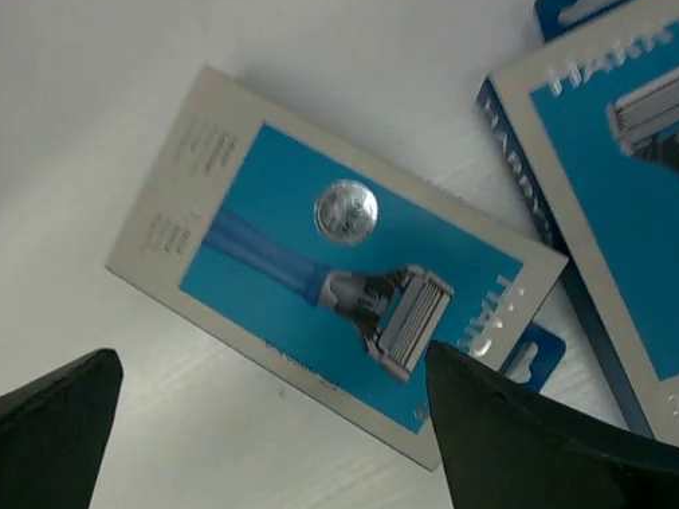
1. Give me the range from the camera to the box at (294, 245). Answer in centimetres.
24.5 cm
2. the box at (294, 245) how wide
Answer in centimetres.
10.8 cm
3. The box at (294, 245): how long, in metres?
0.184 m
